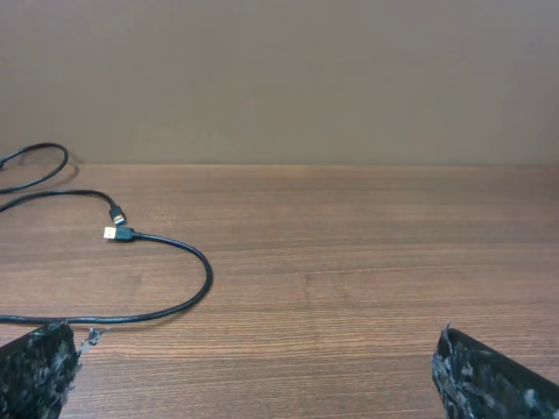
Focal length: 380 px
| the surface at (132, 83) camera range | 54.4 cm. |
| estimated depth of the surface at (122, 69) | 53.4 cm. |
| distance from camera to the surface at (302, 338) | 31.5 cm. |
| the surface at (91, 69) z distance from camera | 52.9 cm. |
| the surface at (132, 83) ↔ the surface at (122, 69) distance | 2.2 cm. |
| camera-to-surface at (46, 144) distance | 57.6 cm. |
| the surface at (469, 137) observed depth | 64.4 cm. |
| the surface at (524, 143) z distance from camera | 65.9 cm. |
